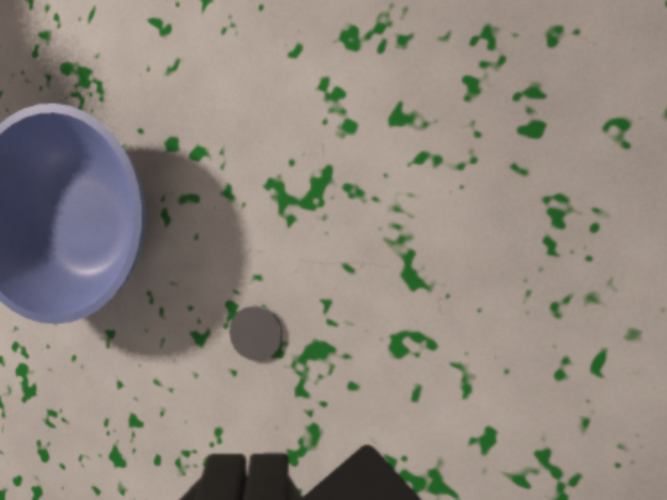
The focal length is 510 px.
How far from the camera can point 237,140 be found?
0.182 meters

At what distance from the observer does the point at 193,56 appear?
0.612ft

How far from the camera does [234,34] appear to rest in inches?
7.19

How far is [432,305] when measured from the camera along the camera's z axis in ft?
0.545

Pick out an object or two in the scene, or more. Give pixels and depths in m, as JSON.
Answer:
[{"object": "bowl", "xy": [54, 213], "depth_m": 0.196}, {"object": "coin", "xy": [256, 333], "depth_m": 0.178}]

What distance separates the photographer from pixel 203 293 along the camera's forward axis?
18.5 centimetres

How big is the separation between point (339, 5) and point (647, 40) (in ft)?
0.299

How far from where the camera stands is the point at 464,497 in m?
0.163

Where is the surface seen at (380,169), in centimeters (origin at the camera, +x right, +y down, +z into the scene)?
(1.5, -2.6, 17.0)

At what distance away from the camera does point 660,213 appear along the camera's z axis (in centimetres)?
15.2

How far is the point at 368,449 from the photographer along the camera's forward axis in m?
0.170

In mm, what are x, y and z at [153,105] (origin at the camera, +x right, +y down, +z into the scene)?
(-67, -54, 190)
